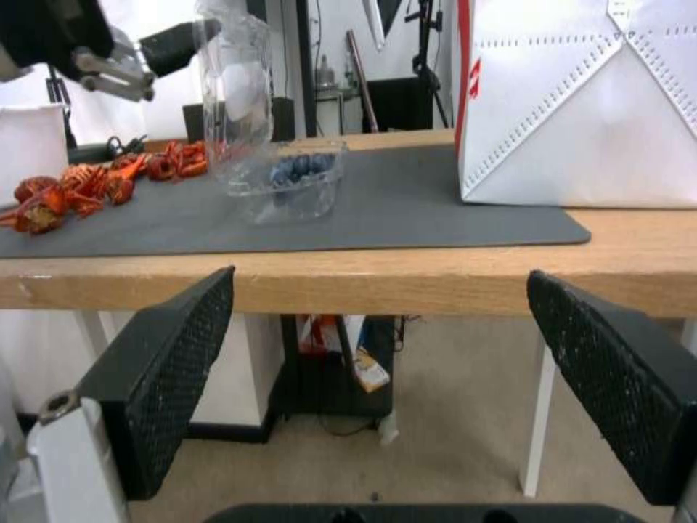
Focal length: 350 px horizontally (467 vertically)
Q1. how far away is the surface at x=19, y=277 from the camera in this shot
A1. 26.0 cm

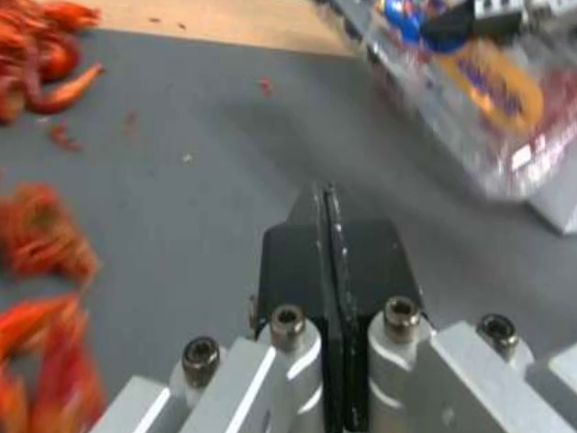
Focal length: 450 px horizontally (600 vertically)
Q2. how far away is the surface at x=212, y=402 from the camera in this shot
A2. 8.0 cm

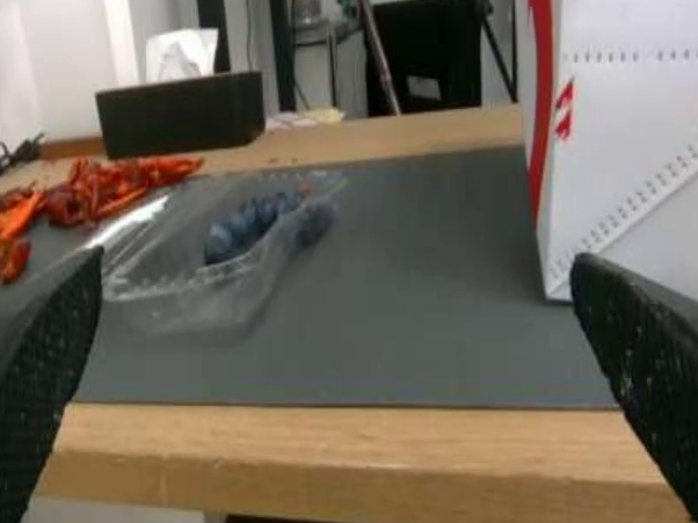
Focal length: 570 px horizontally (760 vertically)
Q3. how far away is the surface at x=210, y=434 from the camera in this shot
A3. 24.5 cm

